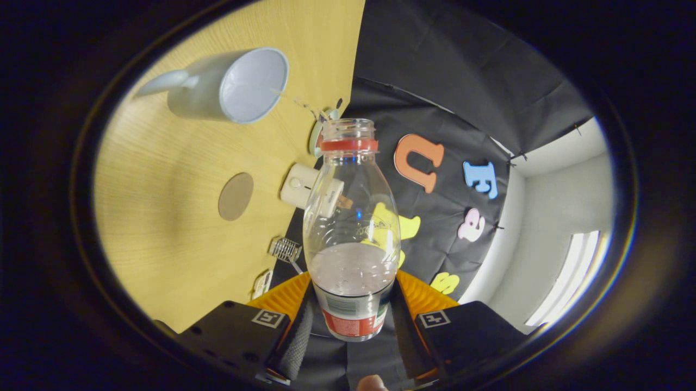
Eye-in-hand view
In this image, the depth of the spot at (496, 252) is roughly 48.7 in.
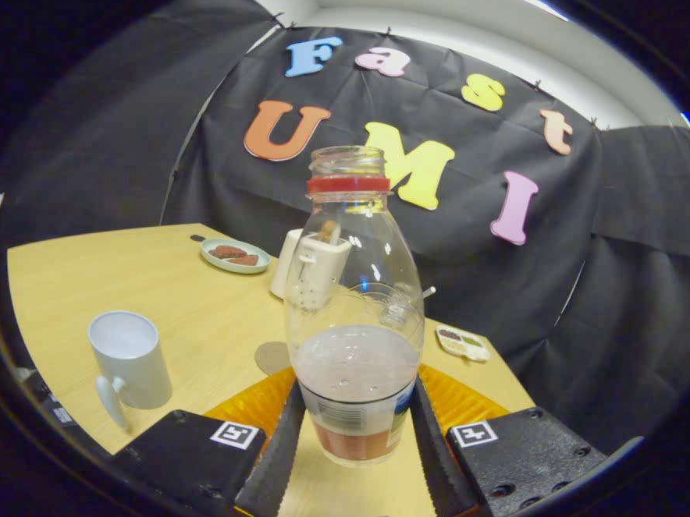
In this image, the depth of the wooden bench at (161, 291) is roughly 15.0 in.
